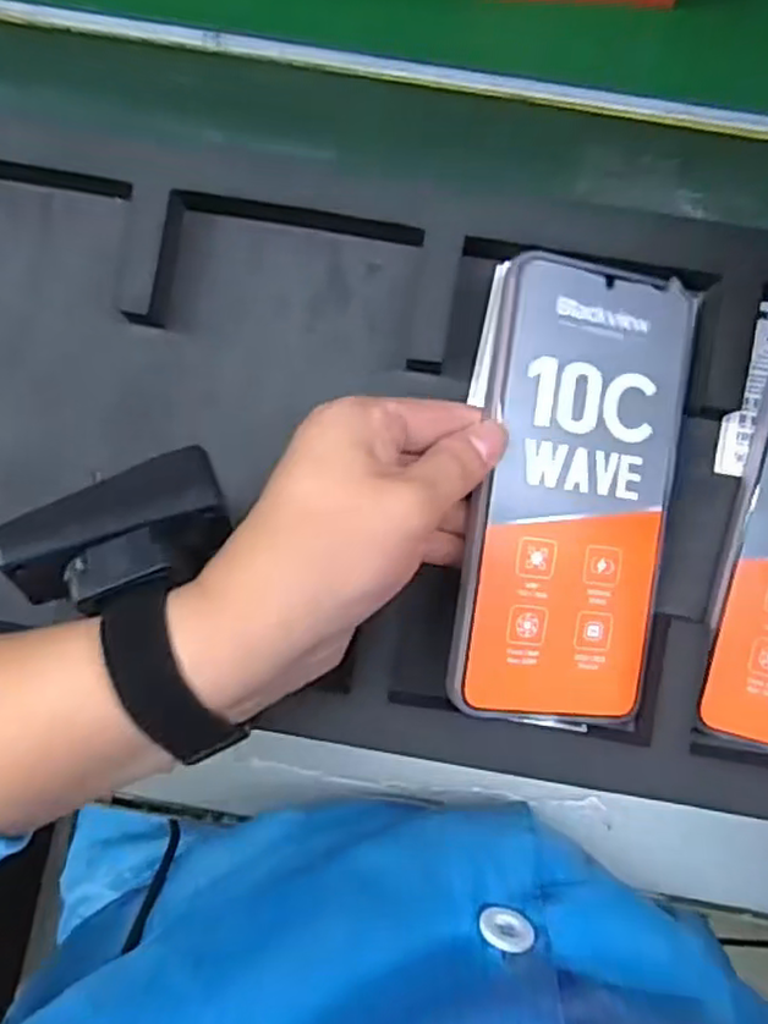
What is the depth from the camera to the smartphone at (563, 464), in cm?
30.2
